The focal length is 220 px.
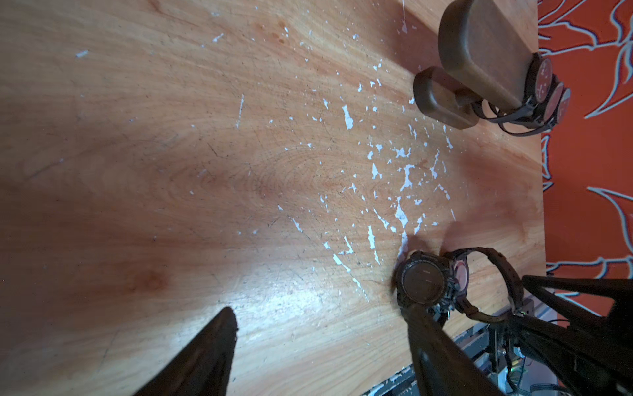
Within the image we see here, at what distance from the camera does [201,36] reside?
0.429ft

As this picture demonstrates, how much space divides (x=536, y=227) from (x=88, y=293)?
2.215 feet

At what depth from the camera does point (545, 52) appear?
616 mm

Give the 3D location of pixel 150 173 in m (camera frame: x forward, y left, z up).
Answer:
(0.116, 0.089, 0.009)

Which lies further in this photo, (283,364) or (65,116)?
(283,364)

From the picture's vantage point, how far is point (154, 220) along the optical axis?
4.57 inches

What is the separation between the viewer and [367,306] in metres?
0.197

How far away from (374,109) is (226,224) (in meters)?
0.160

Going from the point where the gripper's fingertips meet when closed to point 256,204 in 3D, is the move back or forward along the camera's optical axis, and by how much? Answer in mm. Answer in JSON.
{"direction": "forward", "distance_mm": 51}

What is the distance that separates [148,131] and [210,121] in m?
0.031

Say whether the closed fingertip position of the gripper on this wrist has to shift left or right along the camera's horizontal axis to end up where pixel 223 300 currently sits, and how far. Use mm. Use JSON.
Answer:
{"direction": "left", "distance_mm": 58}

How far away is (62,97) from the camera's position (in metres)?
0.099

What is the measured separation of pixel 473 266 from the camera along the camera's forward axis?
0.310 metres

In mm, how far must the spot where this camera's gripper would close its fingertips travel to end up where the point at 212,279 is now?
73

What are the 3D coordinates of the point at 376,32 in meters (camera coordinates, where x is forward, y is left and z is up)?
(0.213, -0.054, 0.143)

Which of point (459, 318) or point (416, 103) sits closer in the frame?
point (416, 103)

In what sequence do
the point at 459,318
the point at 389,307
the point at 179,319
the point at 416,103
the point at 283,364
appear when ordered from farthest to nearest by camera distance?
1. the point at 459,318
2. the point at 416,103
3. the point at 389,307
4. the point at 283,364
5. the point at 179,319

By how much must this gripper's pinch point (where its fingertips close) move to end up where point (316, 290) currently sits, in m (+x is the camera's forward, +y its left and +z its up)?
(0.074, 0.002, -0.021)

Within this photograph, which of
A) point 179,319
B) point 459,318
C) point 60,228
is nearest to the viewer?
point 60,228

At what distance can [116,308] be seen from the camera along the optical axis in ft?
0.351

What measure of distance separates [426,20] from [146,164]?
0.313 metres

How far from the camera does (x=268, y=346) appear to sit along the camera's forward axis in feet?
0.485

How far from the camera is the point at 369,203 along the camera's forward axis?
20.2 centimetres

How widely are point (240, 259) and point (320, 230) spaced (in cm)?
6.2

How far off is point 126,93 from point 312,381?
207mm

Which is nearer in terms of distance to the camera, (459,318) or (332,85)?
(332,85)

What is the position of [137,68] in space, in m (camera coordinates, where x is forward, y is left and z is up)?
(0.114, 0.094, 0.059)
